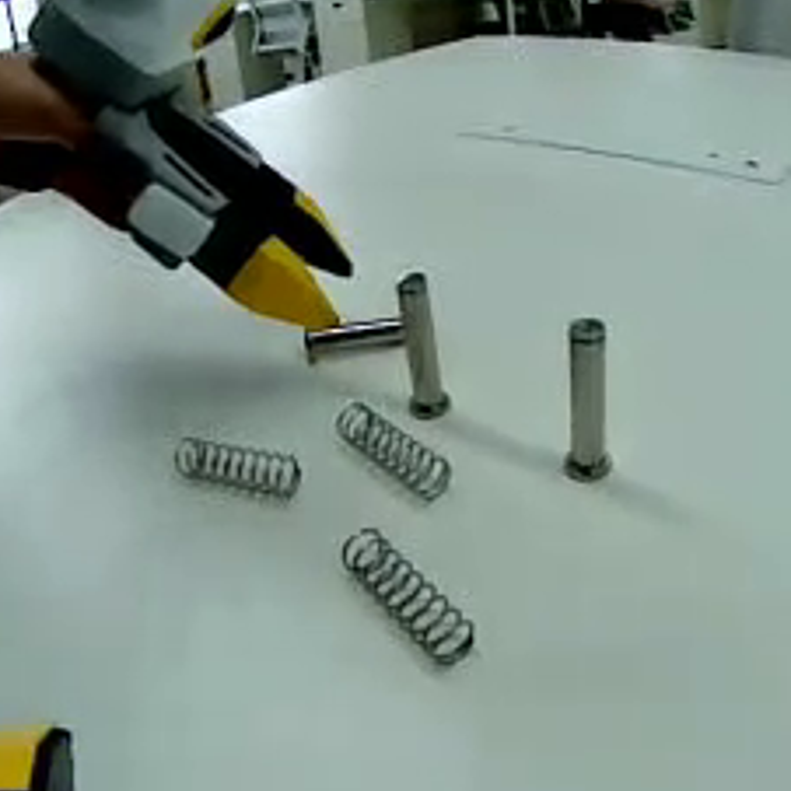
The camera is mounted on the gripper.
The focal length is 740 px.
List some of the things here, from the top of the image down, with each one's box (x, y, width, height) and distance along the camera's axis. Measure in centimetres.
1. silver metal pin: [396, 273, 56, 147], 29.6 cm
2. silver metal pin: [564, 318, 48, 165], 25.7 cm
3. silver metal pin: [304, 318, 102, 46], 34.5 cm
4. metal spring: [336, 402, 116, 98], 26.6 cm
5. metal spring: [175, 438, 126, 62], 27.3 cm
6. metal spring: [340, 528, 136, 140], 20.8 cm

